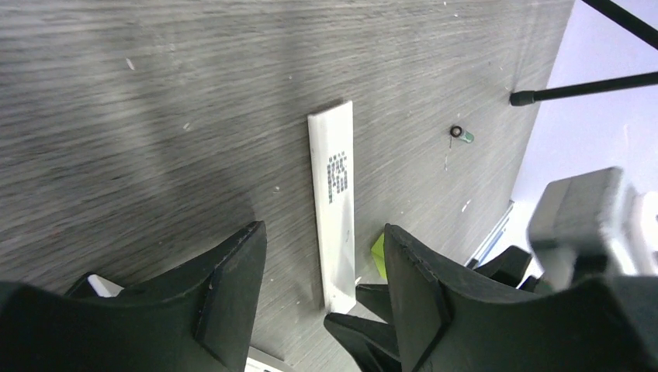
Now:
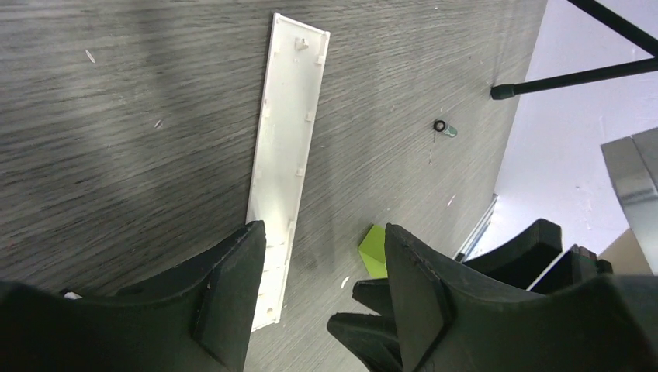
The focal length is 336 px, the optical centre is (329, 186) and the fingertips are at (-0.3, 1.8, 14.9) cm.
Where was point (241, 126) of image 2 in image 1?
[263, 129]
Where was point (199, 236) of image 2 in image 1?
[219, 232]
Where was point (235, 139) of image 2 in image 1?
[257, 141]
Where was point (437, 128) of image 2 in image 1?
[453, 133]
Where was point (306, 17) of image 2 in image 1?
[328, 26]
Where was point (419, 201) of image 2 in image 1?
[433, 205]
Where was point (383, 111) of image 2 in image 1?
[400, 116]
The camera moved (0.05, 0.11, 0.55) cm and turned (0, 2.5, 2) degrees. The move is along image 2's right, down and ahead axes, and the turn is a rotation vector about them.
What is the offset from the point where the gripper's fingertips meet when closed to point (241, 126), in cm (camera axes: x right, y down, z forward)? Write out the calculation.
Same point in image 1: (263, 129)
Lens distortion: small
Without the rotation = (263, 129) rotated by (0, -2.5, -2) degrees = (246, 131)
Shift in x = 246 - 241 = 5 px, too small to triangulate
Depth by eye ≈ 13.1 cm
Right of the camera = (x - centre x) * depth / focal length = (241 - 329) * 13.1 / 336 = -3.4 cm
Down from the camera = (y - centre y) * depth / focal length = (126 - 186) * 13.1 / 336 = -2.3 cm
Offset = (right, down, depth) - fingertips = (-3.4, -2.3, 13.1) - (-0.3, 1.8, 14.9) = (-3.1, -4.1, -1.8) cm
Between the fingers? no
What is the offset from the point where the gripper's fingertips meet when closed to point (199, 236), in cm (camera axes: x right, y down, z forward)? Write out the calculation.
Same point in image 1: (219, 232)
Lens distortion: small
Without the rotation = (219, 232) rotated by (0, -2.5, -2) degrees = (204, 237)
Shift in x = 204 - 199 = 5 px, too small to triangulate
Depth by eye ≈ 13.2 cm
Right of the camera = (x - centre x) * depth / focal length = (199 - 329) * 13.2 / 336 = -5.1 cm
Down from the camera = (y - centre y) * depth / focal length = (236 - 186) * 13.2 / 336 = 2.0 cm
Offset = (right, down, depth) - fingertips = (-5.1, 2.0, 13.2) - (-0.3, 1.8, 14.9) = (-4.8, 0.2, -1.7) cm
Between the fingers? maybe
